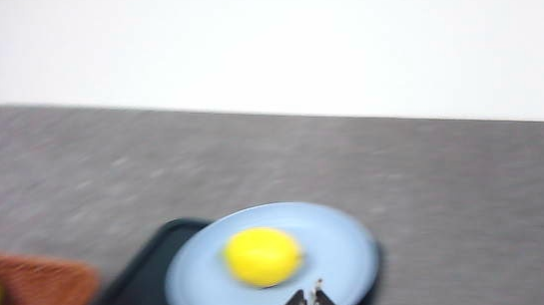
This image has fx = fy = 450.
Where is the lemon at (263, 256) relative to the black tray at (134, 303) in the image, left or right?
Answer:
right
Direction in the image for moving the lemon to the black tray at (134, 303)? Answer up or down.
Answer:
down
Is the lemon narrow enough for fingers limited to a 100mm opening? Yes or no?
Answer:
yes
